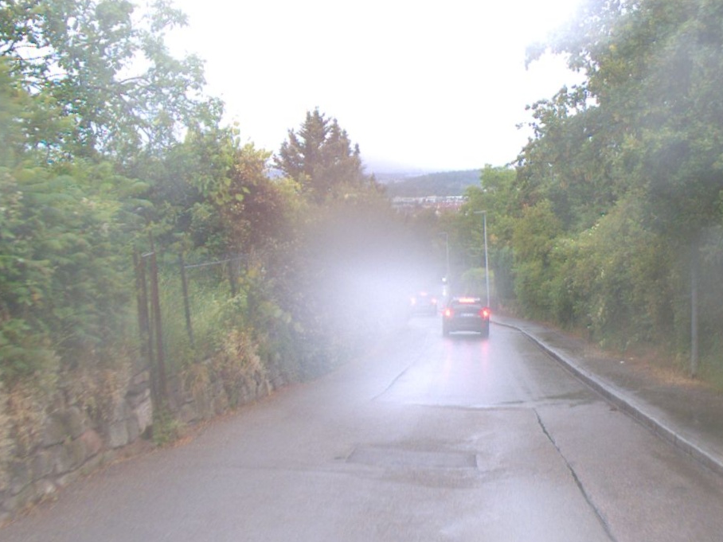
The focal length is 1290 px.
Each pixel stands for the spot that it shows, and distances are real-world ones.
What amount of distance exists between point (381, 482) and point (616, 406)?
26.9ft

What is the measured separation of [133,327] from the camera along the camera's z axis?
12529mm

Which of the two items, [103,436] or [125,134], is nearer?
[103,436]

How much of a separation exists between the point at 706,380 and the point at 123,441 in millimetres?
10270

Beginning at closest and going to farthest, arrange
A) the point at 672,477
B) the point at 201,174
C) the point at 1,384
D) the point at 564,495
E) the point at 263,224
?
the point at 1,384, the point at 564,495, the point at 672,477, the point at 201,174, the point at 263,224

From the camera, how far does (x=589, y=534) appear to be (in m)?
8.16

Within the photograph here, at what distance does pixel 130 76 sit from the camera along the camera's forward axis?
22.3 metres

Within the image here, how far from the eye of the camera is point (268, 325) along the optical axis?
813 inches

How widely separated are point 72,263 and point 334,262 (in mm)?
12886

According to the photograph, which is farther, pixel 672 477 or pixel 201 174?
pixel 201 174

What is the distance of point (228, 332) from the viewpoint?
17.6 m

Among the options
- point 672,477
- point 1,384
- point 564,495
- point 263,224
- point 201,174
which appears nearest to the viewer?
point 1,384

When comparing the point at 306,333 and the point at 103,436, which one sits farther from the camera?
the point at 306,333

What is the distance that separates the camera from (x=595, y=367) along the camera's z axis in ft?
80.9

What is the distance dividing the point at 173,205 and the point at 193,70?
8.40 ft

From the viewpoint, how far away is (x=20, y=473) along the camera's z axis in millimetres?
9223

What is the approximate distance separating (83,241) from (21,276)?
1741 millimetres

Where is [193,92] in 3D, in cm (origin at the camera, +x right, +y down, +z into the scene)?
(-269, -274, 2144)

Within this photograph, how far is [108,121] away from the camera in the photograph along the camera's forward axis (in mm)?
22393

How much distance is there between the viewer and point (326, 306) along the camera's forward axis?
24663 mm

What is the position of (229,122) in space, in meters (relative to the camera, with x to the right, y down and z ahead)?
(-2.15, -2.33, 21.90)

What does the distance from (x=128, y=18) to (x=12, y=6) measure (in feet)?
8.35

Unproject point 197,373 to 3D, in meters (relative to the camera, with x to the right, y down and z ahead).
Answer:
(-1.92, 1.17, 15.57)
